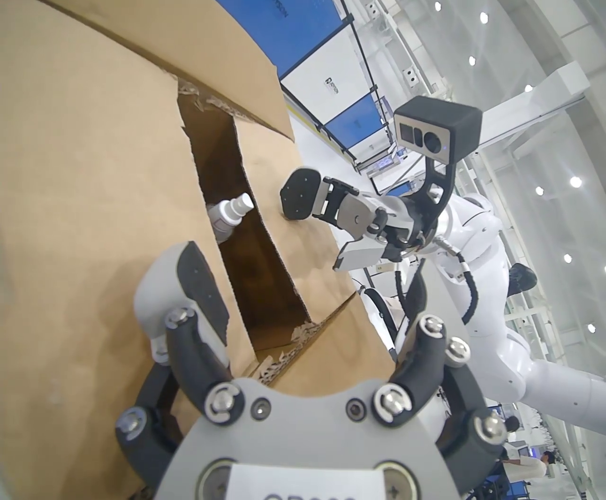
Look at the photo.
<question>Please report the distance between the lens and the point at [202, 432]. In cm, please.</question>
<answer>About 5.3 cm</answer>
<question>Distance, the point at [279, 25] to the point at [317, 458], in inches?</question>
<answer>About 113.9 in</answer>
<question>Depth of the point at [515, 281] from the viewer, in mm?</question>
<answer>About 1495 mm</answer>
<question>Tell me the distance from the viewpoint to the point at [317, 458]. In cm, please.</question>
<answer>About 4.9 cm</answer>
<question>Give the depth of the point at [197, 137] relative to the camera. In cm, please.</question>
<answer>About 24.2 cm</answer>
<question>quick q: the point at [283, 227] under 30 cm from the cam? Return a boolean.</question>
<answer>True</answer>
